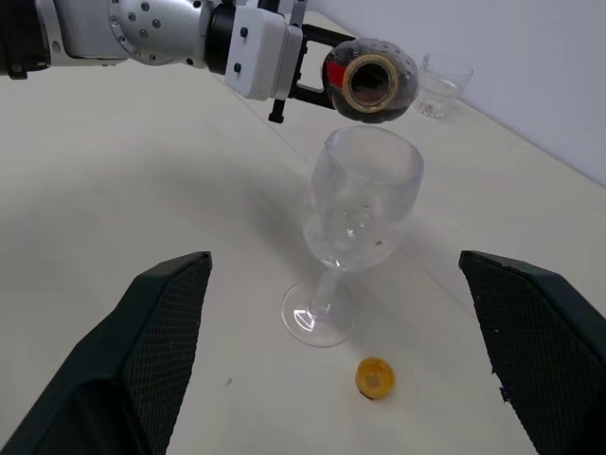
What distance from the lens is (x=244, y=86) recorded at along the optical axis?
0.216 metres

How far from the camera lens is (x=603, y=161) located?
21.91 inches

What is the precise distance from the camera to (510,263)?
8.5 centimetres

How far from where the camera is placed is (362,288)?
14.19 inches

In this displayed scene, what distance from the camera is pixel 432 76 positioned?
1.939ft

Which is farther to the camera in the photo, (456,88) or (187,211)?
(456,88)

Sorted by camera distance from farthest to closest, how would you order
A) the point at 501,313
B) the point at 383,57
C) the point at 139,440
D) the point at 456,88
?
the point at 456,88, the point at 383,57, the point at 501,313, the point at 139,440

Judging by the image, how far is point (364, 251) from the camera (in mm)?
231

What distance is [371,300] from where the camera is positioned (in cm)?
35.2

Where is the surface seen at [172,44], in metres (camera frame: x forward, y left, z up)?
(0.255, 0.086, 0.127)

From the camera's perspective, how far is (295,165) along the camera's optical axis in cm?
47.6

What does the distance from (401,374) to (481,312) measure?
23.9cm

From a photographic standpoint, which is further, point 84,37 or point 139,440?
point 84,37

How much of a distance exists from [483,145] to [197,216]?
0.465 m

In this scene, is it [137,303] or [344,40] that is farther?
[344,40]

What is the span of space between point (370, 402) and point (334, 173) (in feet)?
0.615

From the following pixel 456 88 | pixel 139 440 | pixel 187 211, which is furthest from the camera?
pixel 456 88

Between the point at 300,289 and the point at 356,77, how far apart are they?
197mm

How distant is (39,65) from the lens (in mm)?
262

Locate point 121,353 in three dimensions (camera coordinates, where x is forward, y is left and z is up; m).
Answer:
(0.059, 0.028, -0.020)

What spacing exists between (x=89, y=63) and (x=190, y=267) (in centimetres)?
27.6

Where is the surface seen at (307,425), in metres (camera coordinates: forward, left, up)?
(0.269, -0.007, -0.144)

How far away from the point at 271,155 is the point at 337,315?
23.5 centimetres
